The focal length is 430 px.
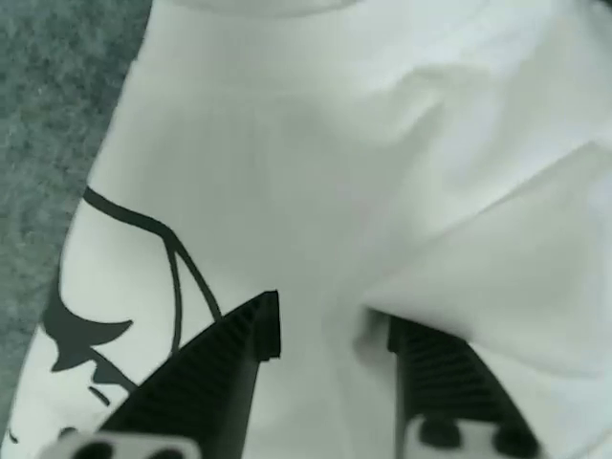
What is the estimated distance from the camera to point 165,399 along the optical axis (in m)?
0.090

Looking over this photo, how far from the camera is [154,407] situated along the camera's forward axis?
0.288 ft

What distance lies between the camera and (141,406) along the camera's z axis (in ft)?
0.288

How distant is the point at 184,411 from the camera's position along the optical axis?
0.088m

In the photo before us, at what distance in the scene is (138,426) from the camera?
0.274 ft

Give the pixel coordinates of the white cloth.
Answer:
(316, 162)

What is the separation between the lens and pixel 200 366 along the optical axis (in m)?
0.100

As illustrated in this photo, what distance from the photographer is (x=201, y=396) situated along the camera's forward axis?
92 mm
